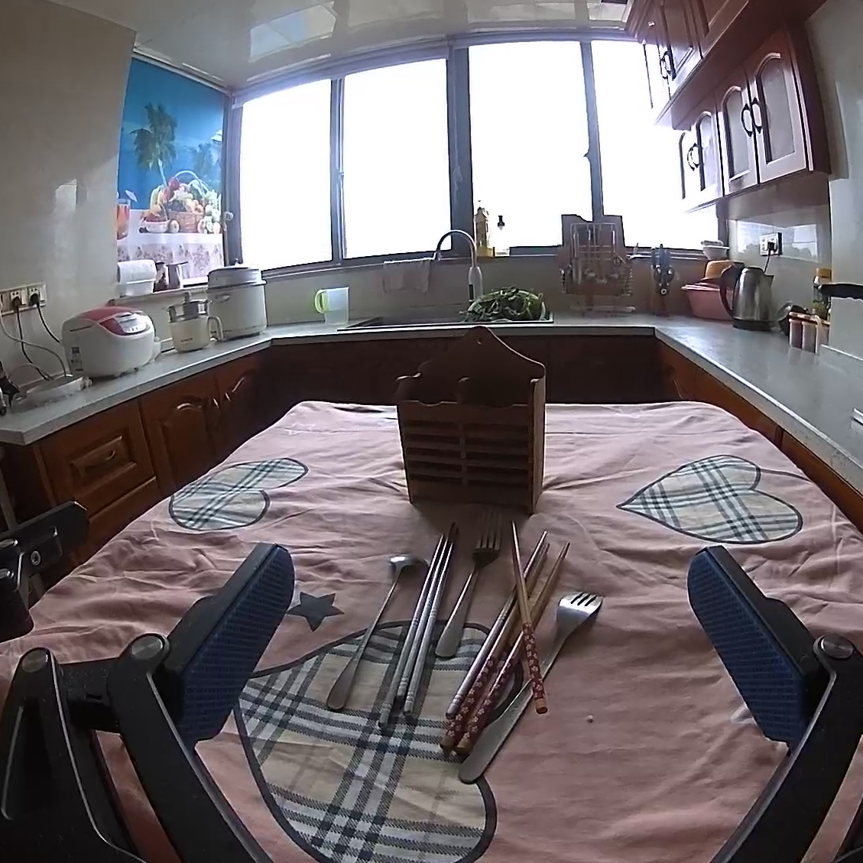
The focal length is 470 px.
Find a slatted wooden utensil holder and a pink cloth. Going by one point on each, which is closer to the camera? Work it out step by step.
Slatted wooden utensil holder: pixel (472, 404), depth ≈ 46.9 cm
Pink cloth: pixel (647, 760), depth ≈ 19.4 cm
Comparison: 19.4 < 46.9
Closer: pink cloth
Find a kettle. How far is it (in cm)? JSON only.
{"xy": [744, 287], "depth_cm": 144.2}
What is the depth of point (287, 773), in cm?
18.5
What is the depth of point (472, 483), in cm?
49.3
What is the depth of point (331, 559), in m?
0.397
